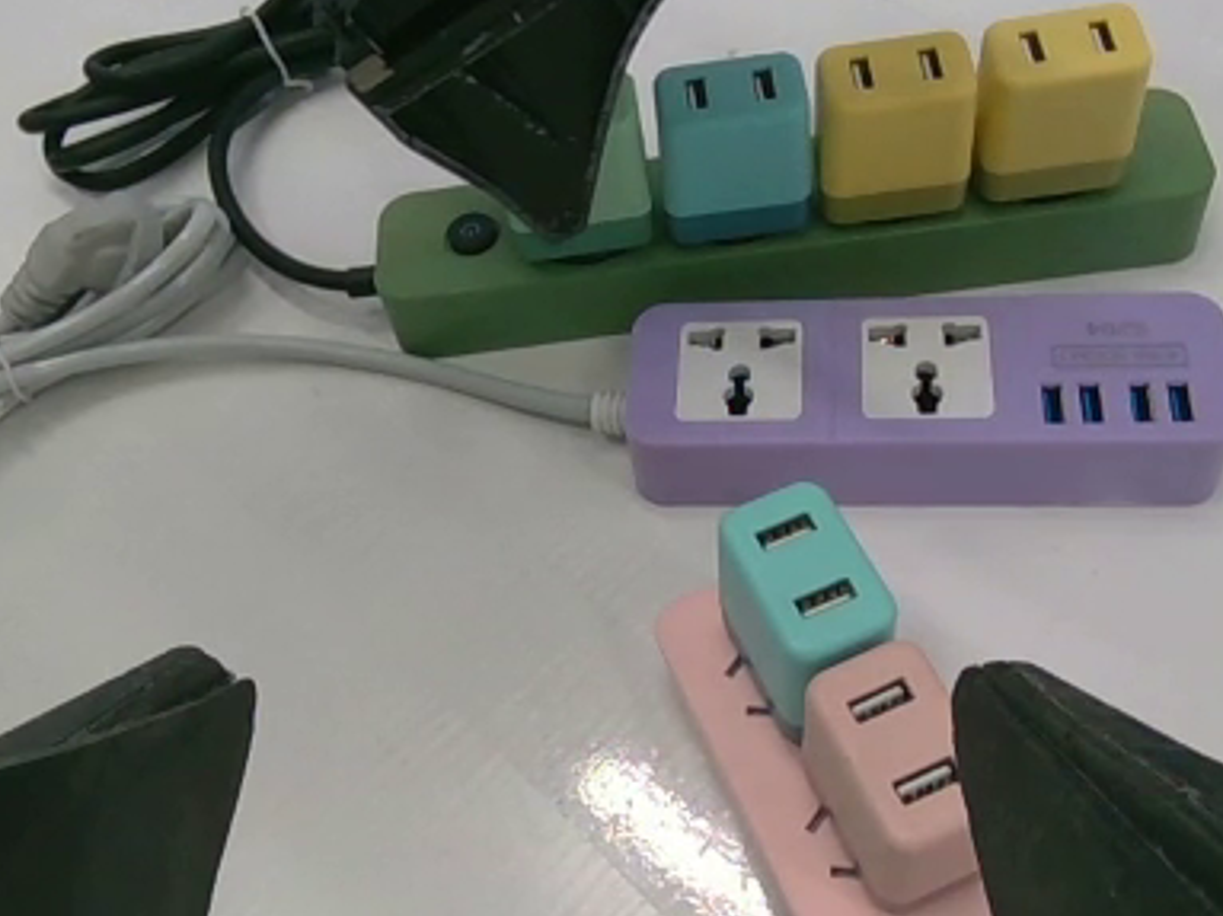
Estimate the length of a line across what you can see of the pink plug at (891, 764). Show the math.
Real size ≈ 4.7 cm
Opposite edges: (842, 665), (952, 885)
Size in pixels = √((952 - 842)² + (885 - 665)²) = 246 px
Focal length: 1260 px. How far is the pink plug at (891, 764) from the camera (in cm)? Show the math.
Depth = focal length × real size / size in pixels = 1260 × 4.7 / 246 = 24.1 cm
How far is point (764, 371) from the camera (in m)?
0.337
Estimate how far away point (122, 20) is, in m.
0.520
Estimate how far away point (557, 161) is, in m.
0.320
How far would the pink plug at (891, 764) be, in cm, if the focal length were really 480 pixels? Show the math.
Depth = focal length × real size / size in pixels = 480 × 4.7 / 246 = 9.2 cm
